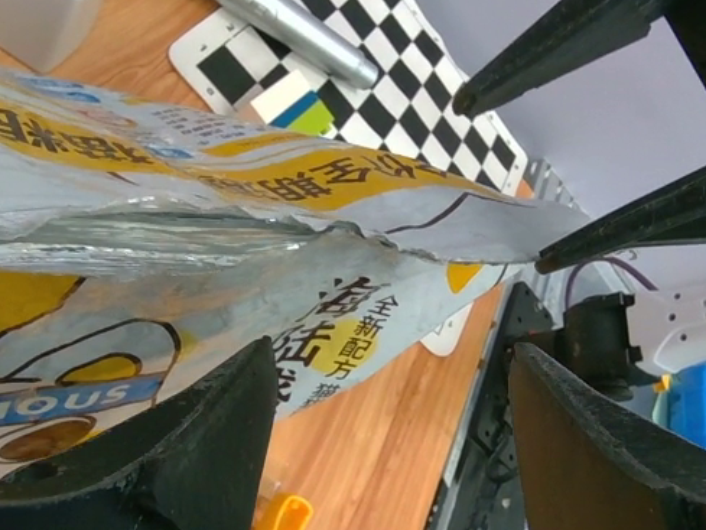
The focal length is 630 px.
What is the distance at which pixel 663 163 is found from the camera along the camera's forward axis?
2.448 feet

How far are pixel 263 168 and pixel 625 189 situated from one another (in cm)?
72.6

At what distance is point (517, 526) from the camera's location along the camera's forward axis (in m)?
0.561

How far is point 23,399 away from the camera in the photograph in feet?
0.474

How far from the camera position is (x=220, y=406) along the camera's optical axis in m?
0.101

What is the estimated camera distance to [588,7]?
0.457 ft

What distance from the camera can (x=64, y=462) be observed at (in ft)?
0.261

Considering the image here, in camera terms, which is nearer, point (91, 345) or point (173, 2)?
point (91, 345)

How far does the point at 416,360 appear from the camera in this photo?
53.6 cm

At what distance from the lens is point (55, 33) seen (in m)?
0.360

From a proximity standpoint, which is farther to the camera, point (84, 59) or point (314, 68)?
point (314, 68)

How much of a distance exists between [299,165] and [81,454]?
4.49 inches

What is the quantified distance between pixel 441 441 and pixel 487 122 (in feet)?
1.256

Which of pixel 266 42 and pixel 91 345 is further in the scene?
pixel 266 42

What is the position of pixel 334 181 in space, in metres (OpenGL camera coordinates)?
(-0.005, 0.023, -0.173)

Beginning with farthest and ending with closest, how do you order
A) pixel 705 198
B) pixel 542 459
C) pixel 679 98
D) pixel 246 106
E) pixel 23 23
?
pixel 679 98
pixel 246 106
pixel 23 23
pixel 705 198
pixel 542 459

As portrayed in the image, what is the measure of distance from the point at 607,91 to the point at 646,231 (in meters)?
0.646

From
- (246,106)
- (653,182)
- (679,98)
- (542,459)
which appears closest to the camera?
(542,459)

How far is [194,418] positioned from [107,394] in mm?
72

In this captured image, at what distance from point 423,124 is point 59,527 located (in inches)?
23.92

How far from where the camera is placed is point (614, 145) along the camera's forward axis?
757 millimetres

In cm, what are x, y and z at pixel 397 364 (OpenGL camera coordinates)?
(3.8, -8.3, -51.7)

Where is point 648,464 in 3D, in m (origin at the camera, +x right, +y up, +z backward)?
(0.038, -0.025, -0.076)
